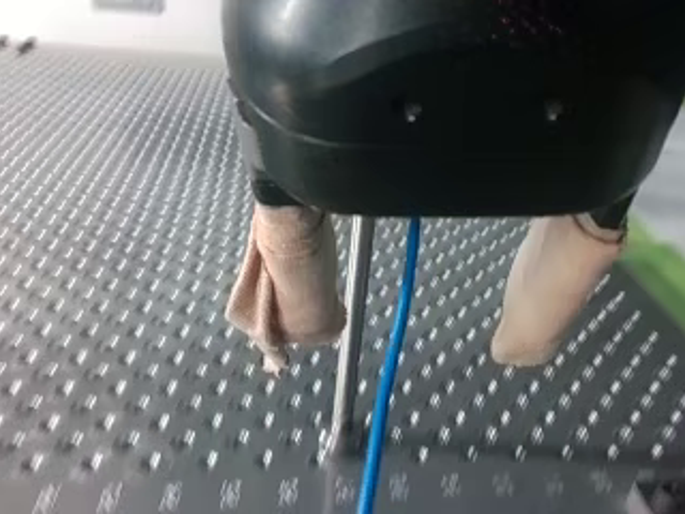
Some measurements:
Given point column 461, row 264 and point column 11, row 448, the farther one from the lens is point column 461, row 264.
The distance between the lens and point column 264, row 373 is 11 inches.
Looking through the camera, point column 208, row 480 is about 9 inches away.
Between point column 448, row 307 and point column 683, row 245, the greater distance from the camera belongs to point column 683, row 245.
